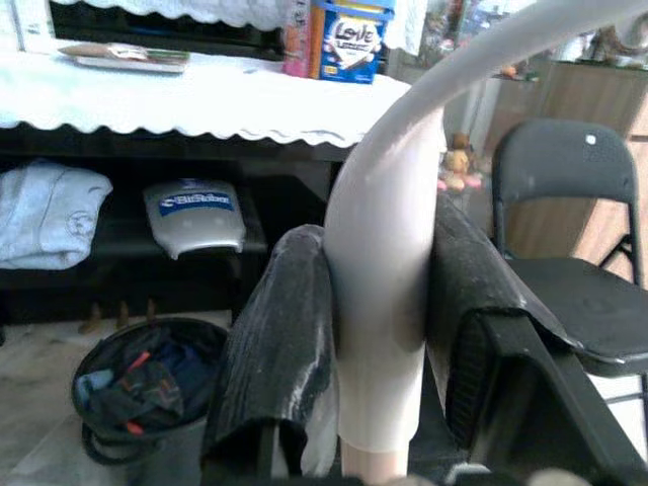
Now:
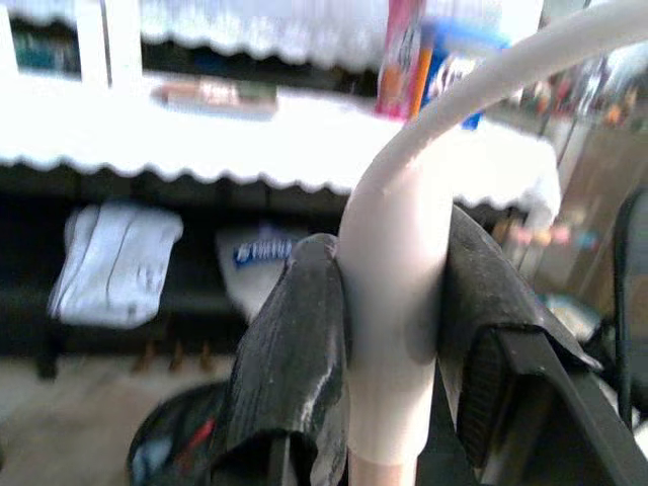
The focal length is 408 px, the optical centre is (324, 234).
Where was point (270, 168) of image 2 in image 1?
[183, 122]
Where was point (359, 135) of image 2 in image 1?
[262, 88]
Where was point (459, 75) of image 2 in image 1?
[351, 32]
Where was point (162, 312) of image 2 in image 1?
[95, 258]
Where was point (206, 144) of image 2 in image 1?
[119, 100]
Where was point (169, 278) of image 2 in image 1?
[99, 228]
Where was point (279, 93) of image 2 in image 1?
[194, 56]
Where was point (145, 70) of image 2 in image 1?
[59, 36]
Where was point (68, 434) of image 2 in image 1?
[20, 389]
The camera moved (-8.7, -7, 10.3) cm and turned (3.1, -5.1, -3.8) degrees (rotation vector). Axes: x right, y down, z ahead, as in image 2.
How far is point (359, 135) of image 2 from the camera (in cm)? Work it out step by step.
In image 1: (262, 88)
Lens distortion: small
Corrected for the turn = (262, 88) rotated by (-3.1, 5.1, 3.8) degrees = (308, 111)
Disparity in x = 308 - 359 = -51 px
Pixels from centre = 308 - 324 = -16 px
Depth = (focal length × move right - pixels from centre × move ahead) / disparity = (408 × (-8.7) - (-16) × 10.3) / (-51) = (-3549.6 - (-164.8)) / (-51) = -3384.8 / (-51) = 66.4 cm
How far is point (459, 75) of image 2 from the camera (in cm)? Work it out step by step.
In image 1: (351, 32)
Lens distortion: small
Corrected for the turn = (351, 32) rotated by (-3.1, 5.1, 3.8) degrees = (399, 60)
Disparity in x = 399 - 459 = -60 px
Pixels from centre = 399 - 324 = 75 px
Depth = (focal length × move right - pixels from centre × move ahead) / disparity = (408 × (-8.7) - 75 × 10.3) / (-60) = (-3549.6 - 772.5) / (-60) = -4322.1 / (-60) = 72.0 cm
